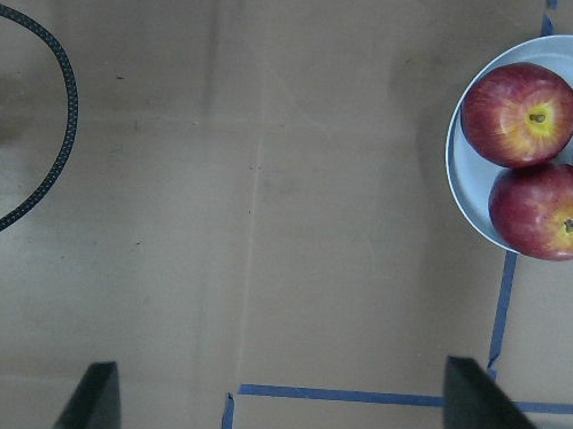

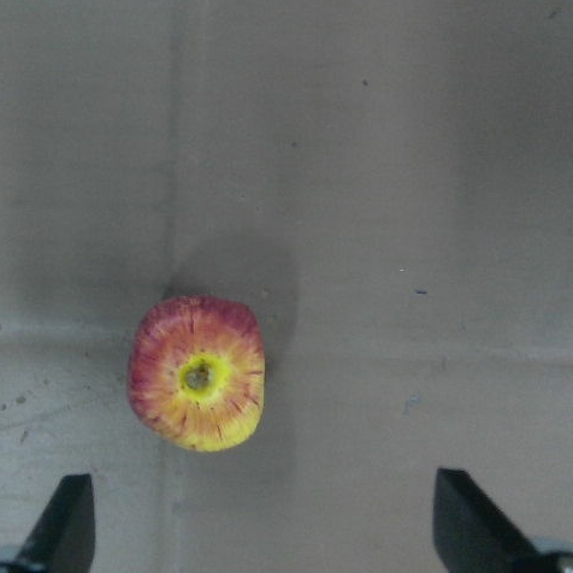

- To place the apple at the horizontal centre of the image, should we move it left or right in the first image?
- Left.
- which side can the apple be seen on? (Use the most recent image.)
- Left.
